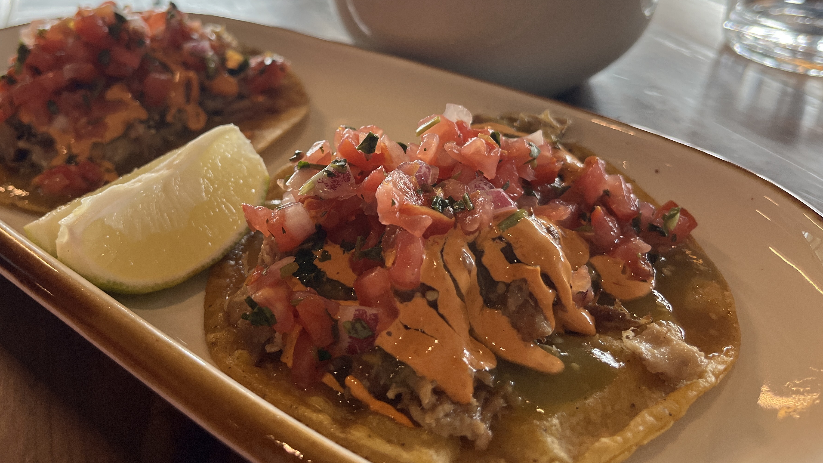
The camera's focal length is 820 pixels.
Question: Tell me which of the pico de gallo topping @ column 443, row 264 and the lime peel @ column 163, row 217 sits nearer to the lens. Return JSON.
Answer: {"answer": "pico de gallo topping"}

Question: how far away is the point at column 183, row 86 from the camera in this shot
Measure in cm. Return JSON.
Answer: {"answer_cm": 25.1}

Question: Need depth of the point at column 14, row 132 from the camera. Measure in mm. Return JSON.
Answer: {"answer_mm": 241}

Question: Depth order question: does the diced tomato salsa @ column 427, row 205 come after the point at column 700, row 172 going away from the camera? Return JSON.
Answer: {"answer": false}

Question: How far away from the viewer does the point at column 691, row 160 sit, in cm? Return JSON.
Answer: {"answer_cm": 19.4}

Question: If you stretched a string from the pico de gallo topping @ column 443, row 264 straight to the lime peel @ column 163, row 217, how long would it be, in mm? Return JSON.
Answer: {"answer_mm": 73}

